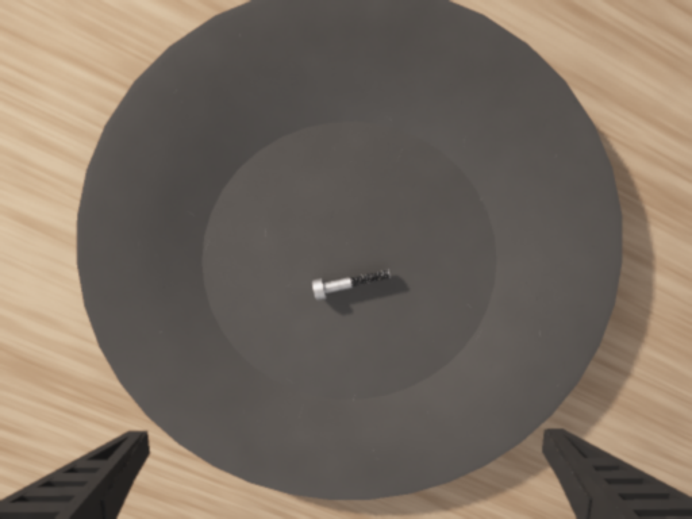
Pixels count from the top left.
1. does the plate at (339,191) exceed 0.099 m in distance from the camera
yep
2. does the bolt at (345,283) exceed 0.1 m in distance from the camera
yep
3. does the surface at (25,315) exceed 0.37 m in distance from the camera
nope
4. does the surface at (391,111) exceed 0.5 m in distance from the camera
nope
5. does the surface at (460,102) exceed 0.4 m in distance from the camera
nope
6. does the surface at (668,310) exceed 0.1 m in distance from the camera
yep
